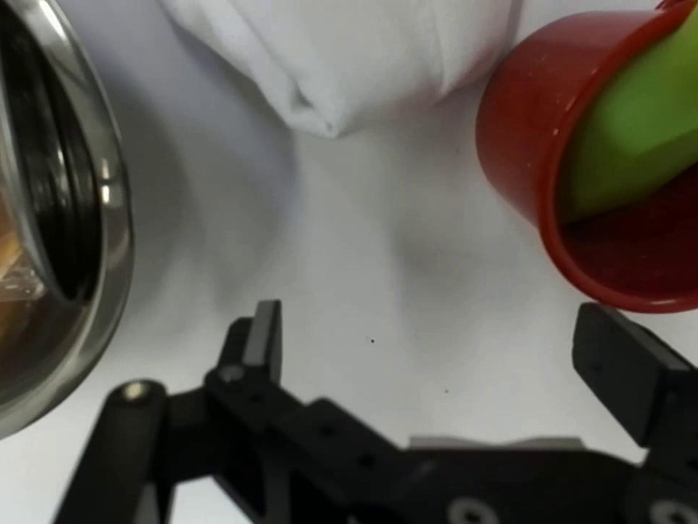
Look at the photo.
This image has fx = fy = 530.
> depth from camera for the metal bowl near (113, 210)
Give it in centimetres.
16.1 centimetres
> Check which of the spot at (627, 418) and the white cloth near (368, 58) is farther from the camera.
the white cloth near (368, 58)
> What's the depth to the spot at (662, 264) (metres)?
0.186 metres
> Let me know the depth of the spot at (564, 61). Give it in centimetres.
15.5 centimetres
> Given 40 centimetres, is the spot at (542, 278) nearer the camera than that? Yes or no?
yes
